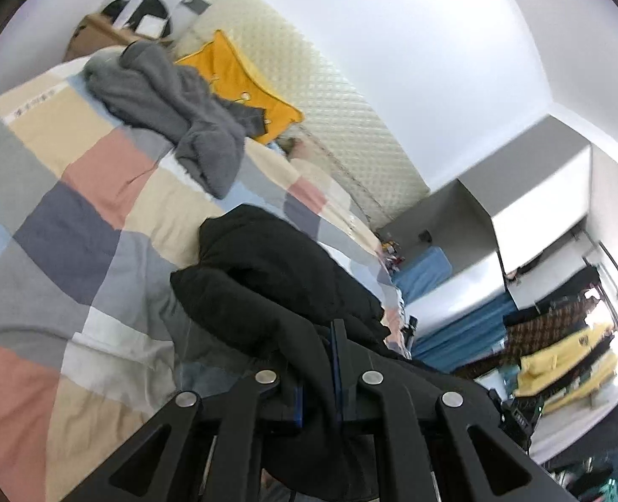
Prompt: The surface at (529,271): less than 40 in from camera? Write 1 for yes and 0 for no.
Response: 0

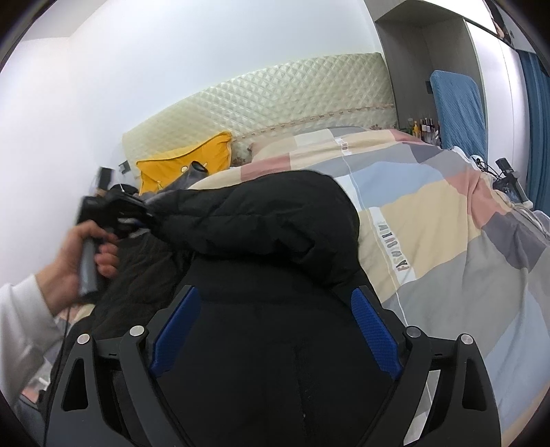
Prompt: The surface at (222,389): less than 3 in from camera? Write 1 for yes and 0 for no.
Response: 0

